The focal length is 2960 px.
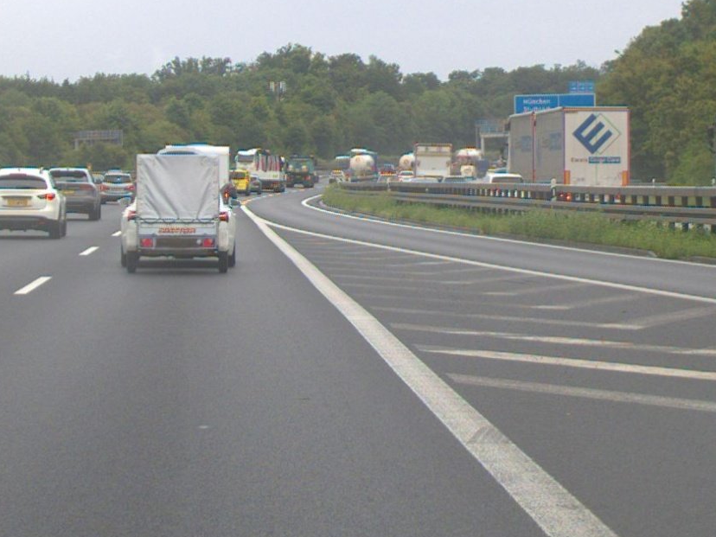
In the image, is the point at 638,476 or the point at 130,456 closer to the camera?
the point at 638,476

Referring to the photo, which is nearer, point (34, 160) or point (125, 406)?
point (125, 406)

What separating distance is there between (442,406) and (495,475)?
425cm

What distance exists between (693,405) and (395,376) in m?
3.10

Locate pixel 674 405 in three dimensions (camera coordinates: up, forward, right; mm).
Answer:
(-889, 19577, 2076)

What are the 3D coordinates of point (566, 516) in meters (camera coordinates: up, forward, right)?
(-1.09, 13.17, 0.92)

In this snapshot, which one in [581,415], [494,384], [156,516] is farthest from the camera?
[494,384]

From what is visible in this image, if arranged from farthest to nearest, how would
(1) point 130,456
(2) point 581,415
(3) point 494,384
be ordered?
1. (3) point 494,384
2. (2) point 581,415
3. (1) point 130,456

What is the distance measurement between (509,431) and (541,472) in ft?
7.41

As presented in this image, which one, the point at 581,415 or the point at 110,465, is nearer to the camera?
the point at 110,465

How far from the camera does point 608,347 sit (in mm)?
25674

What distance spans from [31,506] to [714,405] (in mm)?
7170

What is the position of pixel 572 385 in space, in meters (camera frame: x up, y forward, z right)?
(-0.82, 21.05, 1.52)

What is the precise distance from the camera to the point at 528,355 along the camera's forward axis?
80.4 feet

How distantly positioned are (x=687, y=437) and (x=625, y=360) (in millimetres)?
6761

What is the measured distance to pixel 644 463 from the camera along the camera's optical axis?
50.4 feet

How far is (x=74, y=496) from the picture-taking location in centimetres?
1354

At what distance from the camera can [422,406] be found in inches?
754

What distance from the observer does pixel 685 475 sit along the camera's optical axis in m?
14.9

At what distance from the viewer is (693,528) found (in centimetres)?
1291

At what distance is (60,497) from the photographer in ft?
44.2

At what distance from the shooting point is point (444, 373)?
22.3 metres

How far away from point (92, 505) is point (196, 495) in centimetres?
70
